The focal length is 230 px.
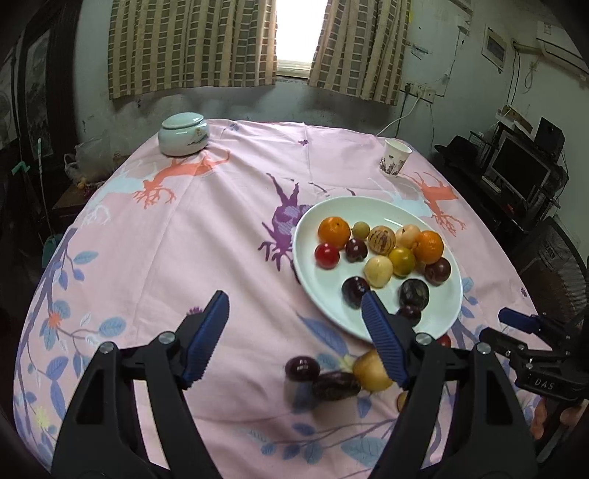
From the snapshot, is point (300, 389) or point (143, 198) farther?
point (143, 198)

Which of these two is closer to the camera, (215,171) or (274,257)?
(274,257)

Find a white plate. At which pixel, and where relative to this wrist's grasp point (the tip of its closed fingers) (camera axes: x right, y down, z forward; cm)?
(324, 291), offset (3.5, 3.3, 12.7)

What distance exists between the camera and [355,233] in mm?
322

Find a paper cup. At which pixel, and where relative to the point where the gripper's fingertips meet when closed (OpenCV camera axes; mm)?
(395, 162), offset (240, -204, 352)

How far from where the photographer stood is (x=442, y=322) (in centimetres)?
22.2

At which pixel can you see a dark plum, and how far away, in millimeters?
(355, 291), 234 millimeters

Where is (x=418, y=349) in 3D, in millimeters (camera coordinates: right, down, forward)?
(46, 43, 67)

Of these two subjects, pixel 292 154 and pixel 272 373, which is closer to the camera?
pixel 272 373

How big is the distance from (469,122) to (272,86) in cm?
128.1

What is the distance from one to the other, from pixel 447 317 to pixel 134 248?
0.432 m

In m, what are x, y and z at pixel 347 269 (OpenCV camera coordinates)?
(0.070, 0.047, 0.290)

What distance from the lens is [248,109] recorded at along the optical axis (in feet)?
3.361

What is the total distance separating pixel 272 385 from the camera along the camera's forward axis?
0.591 feet

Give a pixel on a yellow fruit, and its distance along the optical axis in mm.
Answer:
[370,372], 176 mm

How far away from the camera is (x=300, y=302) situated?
25.0 cm

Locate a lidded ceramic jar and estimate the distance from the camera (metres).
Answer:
(183,135), 0.440 metres

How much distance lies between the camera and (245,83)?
84.5cm

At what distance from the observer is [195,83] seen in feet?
2.597

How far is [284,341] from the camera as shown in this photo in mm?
217

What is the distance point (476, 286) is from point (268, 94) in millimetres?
1143

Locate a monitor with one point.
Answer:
(515, 170)

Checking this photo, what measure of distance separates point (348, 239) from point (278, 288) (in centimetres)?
11.6
